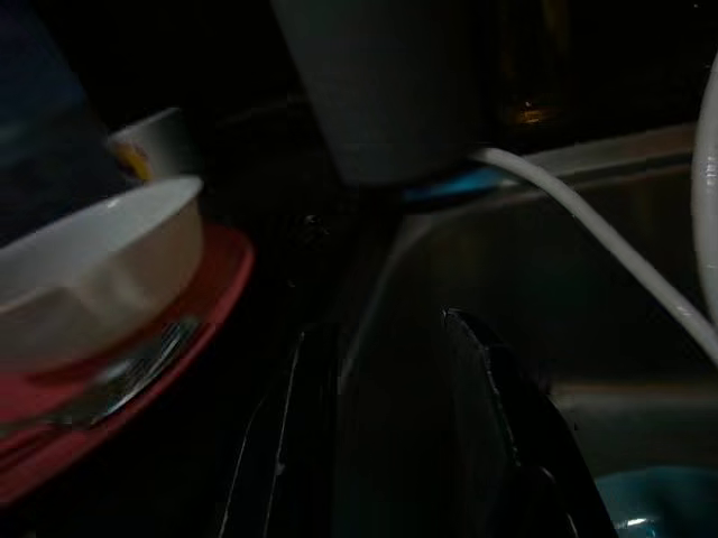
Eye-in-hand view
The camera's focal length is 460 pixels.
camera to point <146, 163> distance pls Its depth is about 16.8 inches.
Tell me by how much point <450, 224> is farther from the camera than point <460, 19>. By about 1.6 inches.
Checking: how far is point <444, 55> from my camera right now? That's 10.1 inches.
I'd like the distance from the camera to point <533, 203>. Close to 11.2 inches.
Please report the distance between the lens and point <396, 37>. It's about 9.8 inches away.
